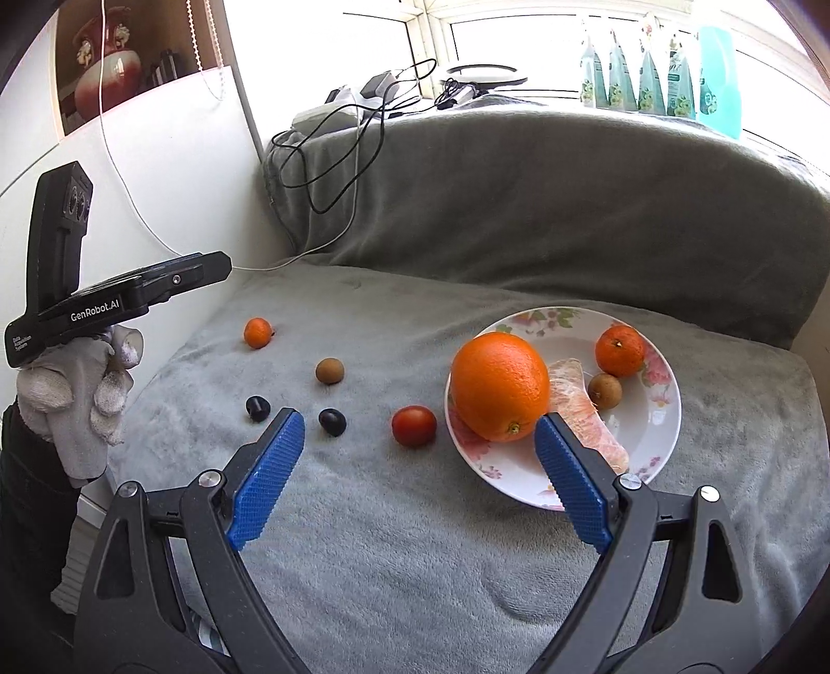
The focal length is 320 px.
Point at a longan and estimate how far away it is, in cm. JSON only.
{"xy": [605, 391], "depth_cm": 19.6}
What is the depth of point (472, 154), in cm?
29.3
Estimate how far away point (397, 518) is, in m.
0.183
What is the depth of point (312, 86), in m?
0.468
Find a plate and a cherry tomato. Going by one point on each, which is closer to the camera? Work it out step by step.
Plate: pixel (669, 416), depth ~ 16.3 cm
Cherry tomato: pixel (412, 424), depth ~ 21.8 cm
Comparison: 16.3 < 21.8
Closer: plate
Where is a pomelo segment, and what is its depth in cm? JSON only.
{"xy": [585, 416], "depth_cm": 18.1}
